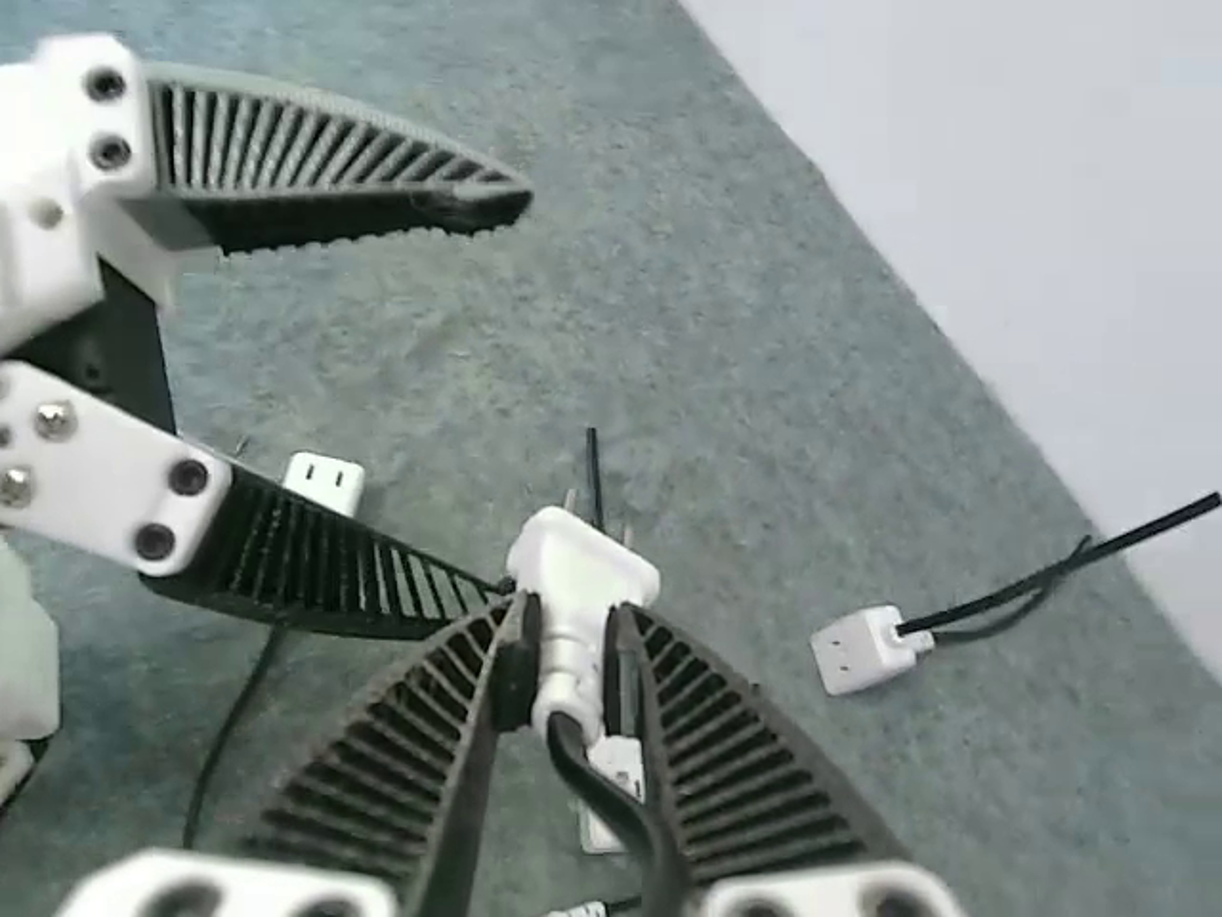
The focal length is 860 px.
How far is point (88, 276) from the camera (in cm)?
12.4
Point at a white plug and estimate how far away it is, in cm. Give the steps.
Position in the image: (860, 648)
Edges: (859, 610), (885, 680)
Size in the image = √((885 − 859)² + (680 − 610)²) = 75 px
True size ≈ 3.1 cm
Distance from the camera = focal length × true size ÷ size in the image = 860 × 3.1 ÷ 75 = 35.5 cm
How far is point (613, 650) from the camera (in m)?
0.12
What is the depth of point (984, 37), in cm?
45.7
